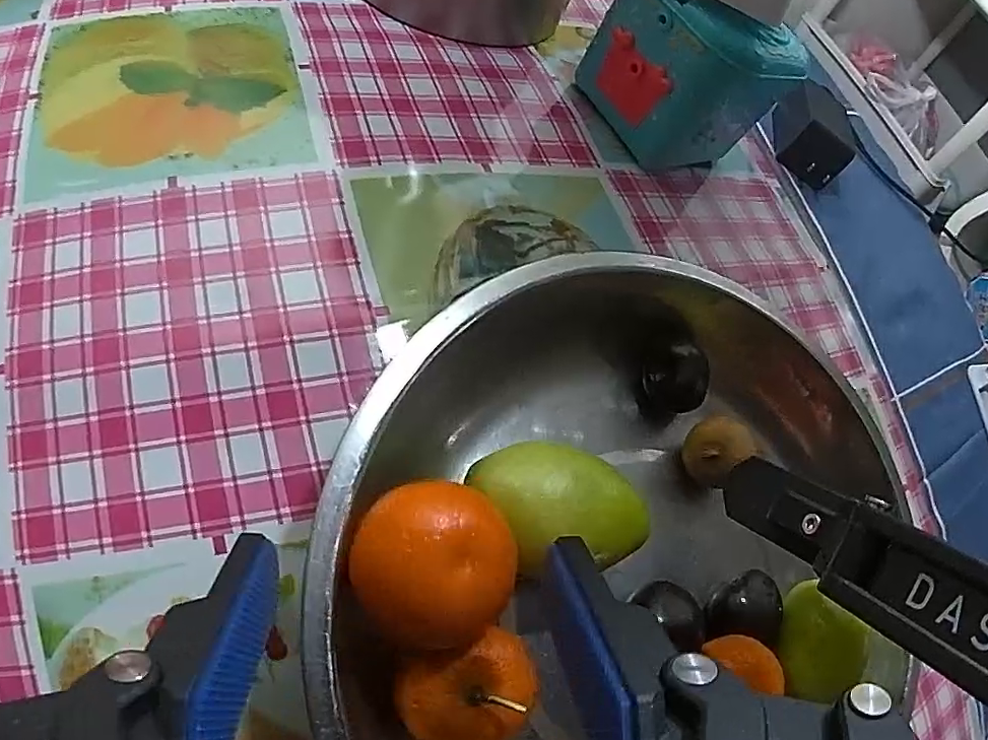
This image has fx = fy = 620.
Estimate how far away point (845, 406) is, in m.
0.20
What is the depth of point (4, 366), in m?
0.17
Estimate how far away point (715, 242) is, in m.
0.26
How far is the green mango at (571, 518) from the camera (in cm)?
16.8
